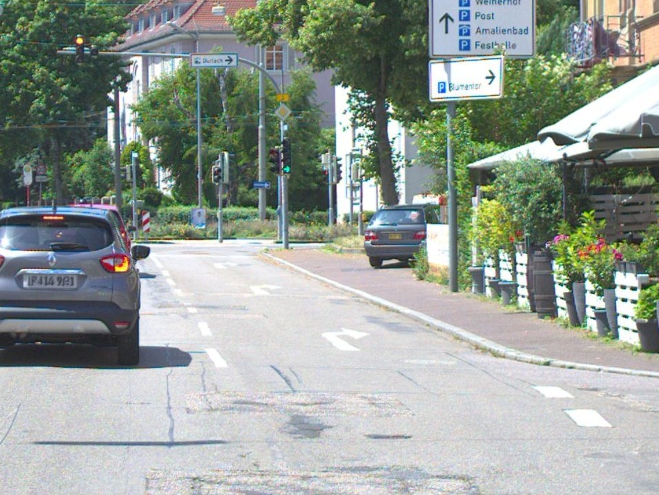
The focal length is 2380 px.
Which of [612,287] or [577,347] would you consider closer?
[577,347]

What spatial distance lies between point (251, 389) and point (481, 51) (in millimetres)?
21922

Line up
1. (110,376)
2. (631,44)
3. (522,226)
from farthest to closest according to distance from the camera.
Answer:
(631,44)
(522,226)
(110,376)

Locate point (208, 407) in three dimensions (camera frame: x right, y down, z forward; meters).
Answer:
(-0.95, 1.25, 18.76)

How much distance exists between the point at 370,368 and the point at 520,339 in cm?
536

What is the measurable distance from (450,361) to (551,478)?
10928 millimetres

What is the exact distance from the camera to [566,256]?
109 ft

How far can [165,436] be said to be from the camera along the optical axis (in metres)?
16.2

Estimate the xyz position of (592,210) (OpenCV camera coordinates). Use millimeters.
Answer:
(3590, -504, 32711)

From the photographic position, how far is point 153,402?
62.8 ft

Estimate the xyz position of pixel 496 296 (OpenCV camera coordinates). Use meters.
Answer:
(2.67, 0.77, 38.22)

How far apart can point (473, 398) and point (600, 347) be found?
7424mm

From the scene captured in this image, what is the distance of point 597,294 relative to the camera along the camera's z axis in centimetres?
3087

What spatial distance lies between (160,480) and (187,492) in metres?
0.30

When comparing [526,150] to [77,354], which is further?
[526,150]

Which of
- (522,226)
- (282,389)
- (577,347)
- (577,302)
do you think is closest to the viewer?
(282,389)

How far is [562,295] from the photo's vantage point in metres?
33.0

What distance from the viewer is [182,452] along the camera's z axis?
15.3m

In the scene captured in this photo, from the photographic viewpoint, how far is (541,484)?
13756 millimetres

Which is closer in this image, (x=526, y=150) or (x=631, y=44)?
(x=526, y=150)

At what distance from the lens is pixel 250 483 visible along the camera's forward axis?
45.1 feet

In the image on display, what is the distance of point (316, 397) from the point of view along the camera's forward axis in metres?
19.5

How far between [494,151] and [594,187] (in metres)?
7.89
